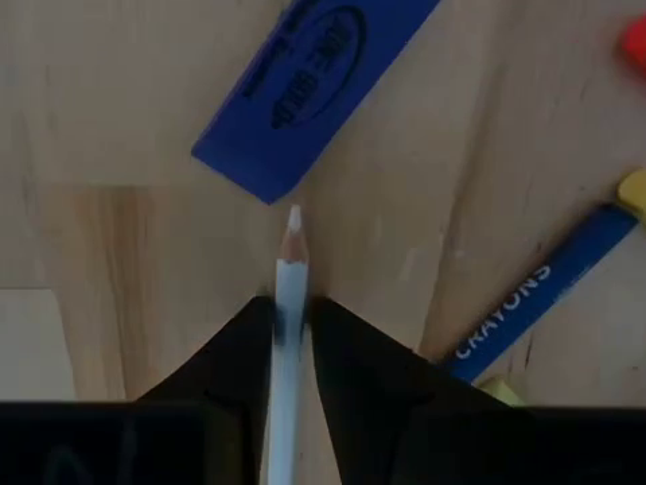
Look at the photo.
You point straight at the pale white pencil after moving 0.1 inches left and 0.4 inches up.
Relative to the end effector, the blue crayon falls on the right.
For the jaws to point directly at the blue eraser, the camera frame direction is up.
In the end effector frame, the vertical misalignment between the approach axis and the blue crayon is 0.4 inches up.
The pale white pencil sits 4.0 inches from the camera.
